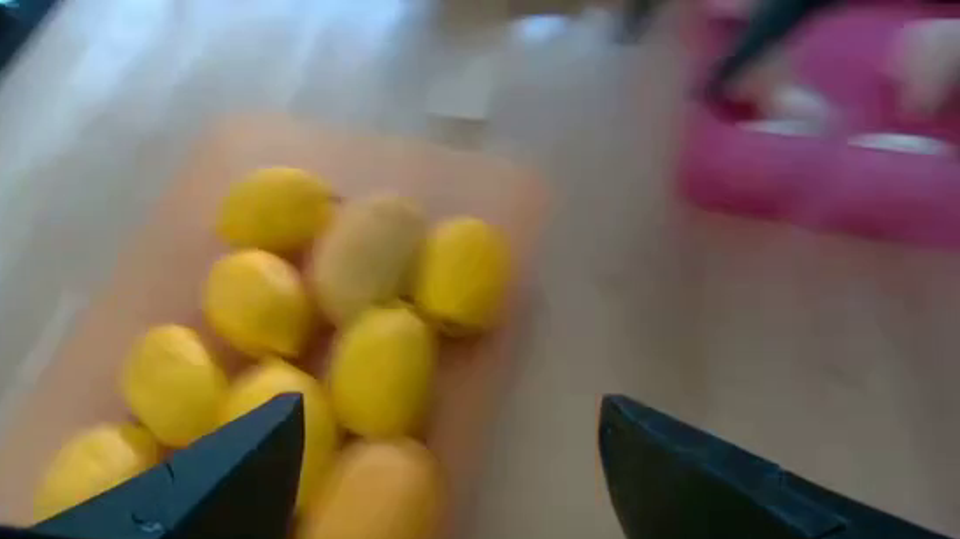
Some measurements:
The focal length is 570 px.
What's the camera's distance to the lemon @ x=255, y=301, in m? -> About 0.270 m from the camera.
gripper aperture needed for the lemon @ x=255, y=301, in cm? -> Roughly 5.4 cm.
